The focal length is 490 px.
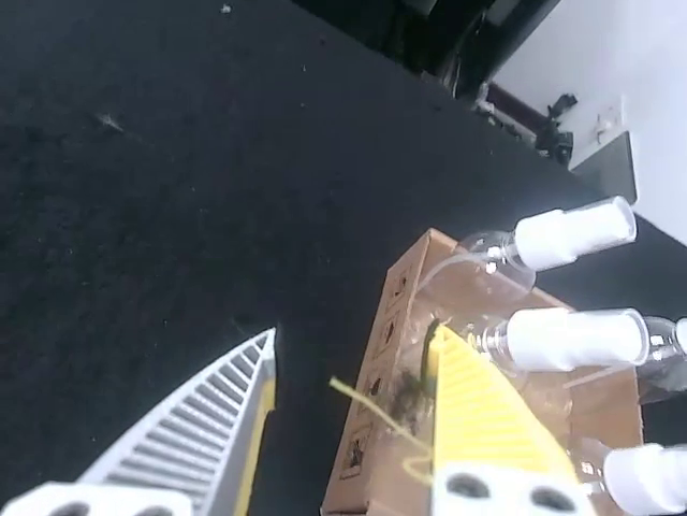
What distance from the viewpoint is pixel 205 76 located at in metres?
0.313

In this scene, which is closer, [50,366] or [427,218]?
[50,366]

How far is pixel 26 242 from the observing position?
9.06 inches

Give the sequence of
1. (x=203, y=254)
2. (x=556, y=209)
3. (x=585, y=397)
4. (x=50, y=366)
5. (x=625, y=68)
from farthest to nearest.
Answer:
(x=625, y=68) → (x=556, y=209) → (x=585, y=397) → (x=203, y=254) → (x=50, y=366)

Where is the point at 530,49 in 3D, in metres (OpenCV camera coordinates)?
(0.714, -0.720, 1.755)

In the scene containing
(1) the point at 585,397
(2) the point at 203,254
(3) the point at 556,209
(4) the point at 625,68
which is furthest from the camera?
(4) the point at 625,68

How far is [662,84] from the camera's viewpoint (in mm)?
1364

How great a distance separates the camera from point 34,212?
237 millimetres

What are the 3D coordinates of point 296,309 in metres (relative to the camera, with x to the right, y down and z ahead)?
(-0.019, 0.032, 0.271)

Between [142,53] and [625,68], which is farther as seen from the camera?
[625,68]

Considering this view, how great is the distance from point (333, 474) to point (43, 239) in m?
0.179

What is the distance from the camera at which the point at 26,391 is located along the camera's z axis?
0.206 m

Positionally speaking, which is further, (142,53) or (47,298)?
(142,53)

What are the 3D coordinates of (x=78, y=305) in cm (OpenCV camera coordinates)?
(-11.7, 2.5, 22.8)

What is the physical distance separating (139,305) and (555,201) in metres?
0.329

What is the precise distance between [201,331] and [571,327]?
6.71 inches

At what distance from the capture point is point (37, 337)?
0.709 ft

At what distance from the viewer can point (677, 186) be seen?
111.7 cm

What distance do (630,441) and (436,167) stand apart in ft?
0.690

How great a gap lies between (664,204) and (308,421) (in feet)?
3.885

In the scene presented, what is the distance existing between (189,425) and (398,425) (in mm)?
135

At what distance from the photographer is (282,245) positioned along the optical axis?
0.932ft

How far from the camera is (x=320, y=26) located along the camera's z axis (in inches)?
14.93
